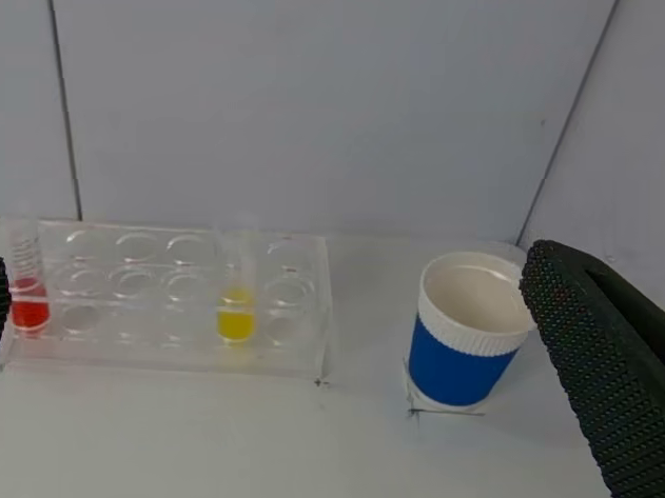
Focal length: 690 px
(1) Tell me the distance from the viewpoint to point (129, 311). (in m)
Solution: 0.496
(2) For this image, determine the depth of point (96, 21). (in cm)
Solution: 48.9
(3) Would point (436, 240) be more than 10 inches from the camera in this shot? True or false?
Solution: True.
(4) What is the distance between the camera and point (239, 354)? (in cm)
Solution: 48.8
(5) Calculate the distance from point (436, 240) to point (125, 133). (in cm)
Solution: 29.1
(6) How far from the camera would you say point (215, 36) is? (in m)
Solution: 0.508
